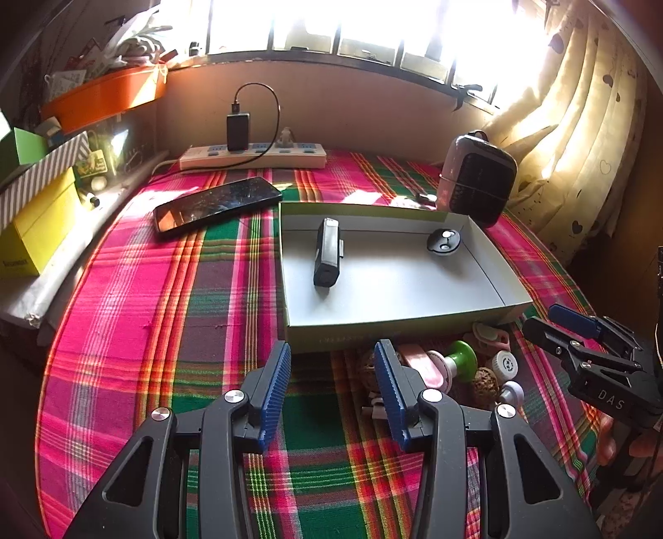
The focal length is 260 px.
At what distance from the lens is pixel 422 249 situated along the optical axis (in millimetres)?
277

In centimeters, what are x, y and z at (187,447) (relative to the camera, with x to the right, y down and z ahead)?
(-4.8, 5.5, 6.2)

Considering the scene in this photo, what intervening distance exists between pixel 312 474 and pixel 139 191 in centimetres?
43.8

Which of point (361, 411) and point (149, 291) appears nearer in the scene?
point (361, 411)

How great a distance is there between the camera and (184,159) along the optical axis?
33.7 centimetres

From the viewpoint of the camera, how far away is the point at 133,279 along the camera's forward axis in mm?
190

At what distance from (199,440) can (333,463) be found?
0.314 ft

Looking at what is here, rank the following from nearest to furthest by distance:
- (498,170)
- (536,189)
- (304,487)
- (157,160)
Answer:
(304,487) → (498,170) → (157,160) → (536,189)

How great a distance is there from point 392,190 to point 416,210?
5.21 inches

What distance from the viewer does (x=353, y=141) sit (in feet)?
1.681

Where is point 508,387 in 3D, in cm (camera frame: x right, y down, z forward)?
(13.8, 8.3, 15.1)

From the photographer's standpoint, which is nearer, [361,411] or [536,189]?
[361,411]

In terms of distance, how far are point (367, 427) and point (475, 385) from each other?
0.274 ft

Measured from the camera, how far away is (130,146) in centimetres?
32.2

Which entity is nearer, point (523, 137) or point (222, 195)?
point (222, 195)

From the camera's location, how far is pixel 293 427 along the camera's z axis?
13.8 cm

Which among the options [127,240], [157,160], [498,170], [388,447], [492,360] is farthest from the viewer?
[157,160]

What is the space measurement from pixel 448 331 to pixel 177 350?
210 mm

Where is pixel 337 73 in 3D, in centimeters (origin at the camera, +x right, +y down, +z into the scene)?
(1.3, -43.1, 39.8)

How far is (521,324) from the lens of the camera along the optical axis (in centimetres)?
22.4

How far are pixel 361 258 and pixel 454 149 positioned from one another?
0.214 metres

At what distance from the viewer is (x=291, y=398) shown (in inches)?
5.93

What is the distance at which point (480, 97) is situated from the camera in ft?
1.449
